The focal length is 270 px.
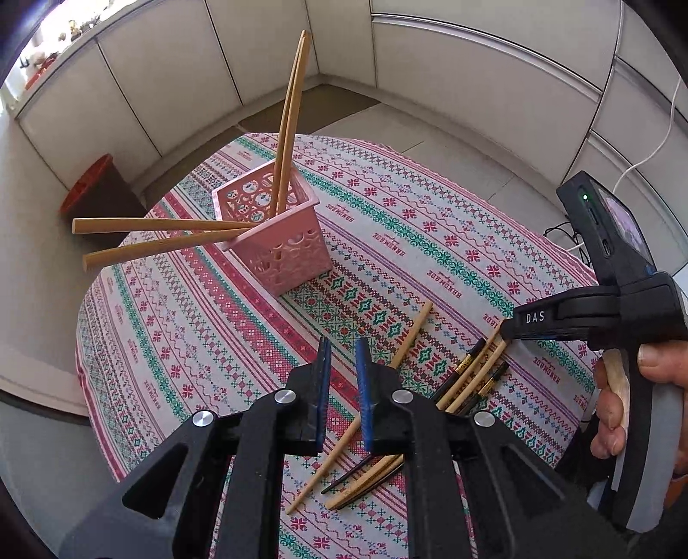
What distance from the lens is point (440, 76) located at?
58.8cm

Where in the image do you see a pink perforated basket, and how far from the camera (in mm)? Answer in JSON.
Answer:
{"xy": [284, 254], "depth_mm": 221}

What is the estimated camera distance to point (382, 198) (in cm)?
31.2

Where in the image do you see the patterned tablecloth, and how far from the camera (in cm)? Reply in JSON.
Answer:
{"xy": [430, 241], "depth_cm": 27.8}

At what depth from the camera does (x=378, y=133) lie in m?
0.807

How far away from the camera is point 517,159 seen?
2.003ft

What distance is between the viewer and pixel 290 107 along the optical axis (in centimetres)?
17.7

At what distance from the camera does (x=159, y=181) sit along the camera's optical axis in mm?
864

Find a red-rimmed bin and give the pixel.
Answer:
[95, 189]

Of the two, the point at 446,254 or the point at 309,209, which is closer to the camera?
the point at 309,209

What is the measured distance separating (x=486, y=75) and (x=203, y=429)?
83.2cm

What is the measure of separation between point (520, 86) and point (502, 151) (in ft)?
0.802

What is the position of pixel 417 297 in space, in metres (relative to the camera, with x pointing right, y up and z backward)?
(0.072, -0.016, -0.251)

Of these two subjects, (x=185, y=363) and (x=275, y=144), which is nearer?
(x=185, y=363)

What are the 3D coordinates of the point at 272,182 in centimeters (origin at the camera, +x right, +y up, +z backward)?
(-6.5, 9.0, -22.5)

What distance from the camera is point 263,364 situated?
238mm

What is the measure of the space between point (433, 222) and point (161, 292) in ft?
1.157

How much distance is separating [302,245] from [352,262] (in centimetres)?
7.1

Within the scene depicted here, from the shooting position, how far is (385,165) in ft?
1.118

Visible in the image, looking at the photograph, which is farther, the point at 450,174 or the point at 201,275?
the point at 450,174
